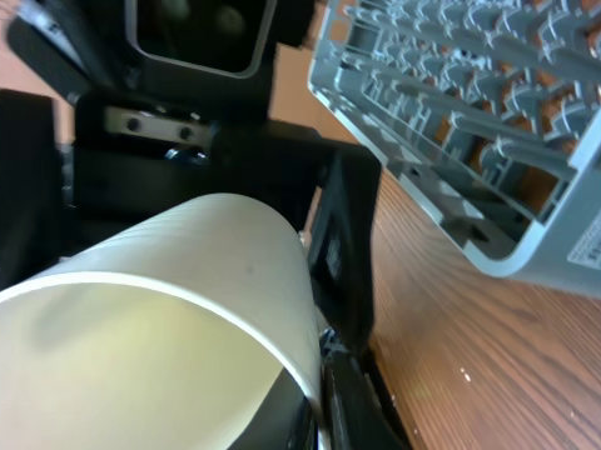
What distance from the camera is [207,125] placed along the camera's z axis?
16.7cm

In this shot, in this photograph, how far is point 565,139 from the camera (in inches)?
10.76

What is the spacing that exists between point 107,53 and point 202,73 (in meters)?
0.067

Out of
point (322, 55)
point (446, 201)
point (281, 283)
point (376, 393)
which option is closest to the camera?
point (281, 283)

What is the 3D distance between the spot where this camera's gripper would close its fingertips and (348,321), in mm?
40

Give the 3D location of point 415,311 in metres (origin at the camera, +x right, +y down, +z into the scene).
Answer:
(0.126, 0.095, 0.440)

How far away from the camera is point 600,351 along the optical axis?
249 mm

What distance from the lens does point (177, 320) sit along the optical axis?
120mm

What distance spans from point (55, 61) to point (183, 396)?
0.176 m

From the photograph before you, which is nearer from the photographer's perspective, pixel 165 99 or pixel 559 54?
pixel 165 99

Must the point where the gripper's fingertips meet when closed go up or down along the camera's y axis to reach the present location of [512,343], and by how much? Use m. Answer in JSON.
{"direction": "down", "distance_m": 0.059}

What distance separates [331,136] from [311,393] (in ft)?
2.411

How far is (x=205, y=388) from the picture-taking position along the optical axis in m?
0.118

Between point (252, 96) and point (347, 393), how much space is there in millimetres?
125

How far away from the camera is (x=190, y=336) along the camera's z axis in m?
0.122

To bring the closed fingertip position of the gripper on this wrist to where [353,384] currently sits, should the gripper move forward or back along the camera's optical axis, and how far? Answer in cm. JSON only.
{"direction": "back", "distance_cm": 2.1}

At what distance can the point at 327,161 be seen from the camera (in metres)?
0.169

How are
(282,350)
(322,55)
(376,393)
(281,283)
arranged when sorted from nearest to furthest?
(282,350)
(281,283)
(376,393)
(322,55)

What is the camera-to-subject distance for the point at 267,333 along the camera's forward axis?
0.221 feet

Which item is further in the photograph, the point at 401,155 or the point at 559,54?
the point at 401,155

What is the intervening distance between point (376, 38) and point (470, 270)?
14.54 inches

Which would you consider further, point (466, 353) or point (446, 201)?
point (466, 353)

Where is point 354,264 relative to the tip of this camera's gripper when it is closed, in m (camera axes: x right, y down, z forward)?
(0.014, -0.021, 0.040)

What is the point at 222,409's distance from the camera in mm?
116

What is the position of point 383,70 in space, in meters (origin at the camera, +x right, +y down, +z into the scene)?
(0.109, -0.201, 0.523)

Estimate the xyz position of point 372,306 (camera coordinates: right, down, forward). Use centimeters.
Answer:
(2.3, 2.6, 12.8)

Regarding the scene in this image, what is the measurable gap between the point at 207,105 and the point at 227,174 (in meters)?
0.028
